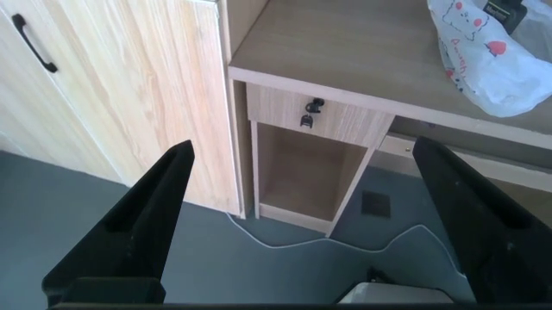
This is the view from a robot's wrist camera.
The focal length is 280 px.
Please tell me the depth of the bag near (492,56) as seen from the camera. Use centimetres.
43.0 cm
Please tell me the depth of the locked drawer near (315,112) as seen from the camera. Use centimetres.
52.2 cm
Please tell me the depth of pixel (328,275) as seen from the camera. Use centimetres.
94.8 cm
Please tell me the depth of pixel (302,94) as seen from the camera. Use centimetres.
51.5 cm
